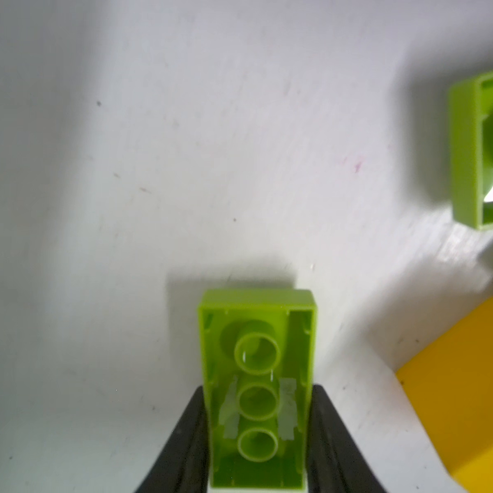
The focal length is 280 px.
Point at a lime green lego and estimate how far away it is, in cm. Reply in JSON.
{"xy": [256, 324], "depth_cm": 7.7}
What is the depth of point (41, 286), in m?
0.091
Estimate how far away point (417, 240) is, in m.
0.080
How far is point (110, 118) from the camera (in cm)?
7.4
